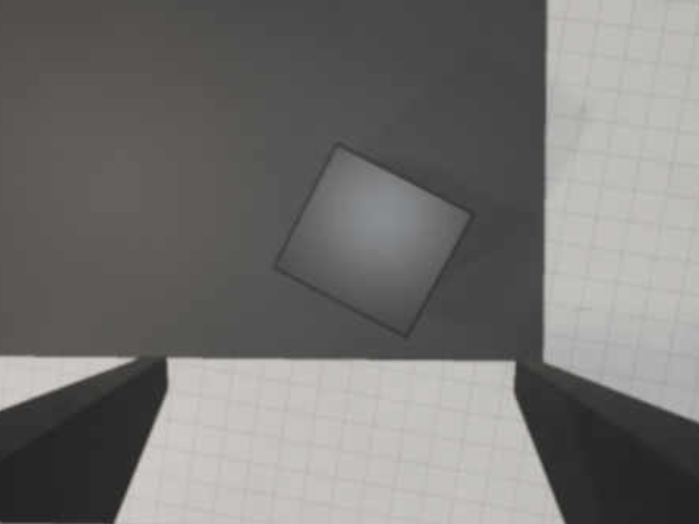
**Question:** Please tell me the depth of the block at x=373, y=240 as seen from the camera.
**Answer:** 224 mm

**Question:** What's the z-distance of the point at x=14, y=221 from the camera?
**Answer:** 299 mm

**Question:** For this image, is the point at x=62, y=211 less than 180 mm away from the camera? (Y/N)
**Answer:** N

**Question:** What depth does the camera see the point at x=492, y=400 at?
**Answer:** 295 mm

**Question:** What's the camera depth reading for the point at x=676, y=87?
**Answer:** 279 mm

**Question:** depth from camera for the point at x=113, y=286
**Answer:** 299 mm

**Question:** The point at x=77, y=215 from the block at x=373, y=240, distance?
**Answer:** 153 mm

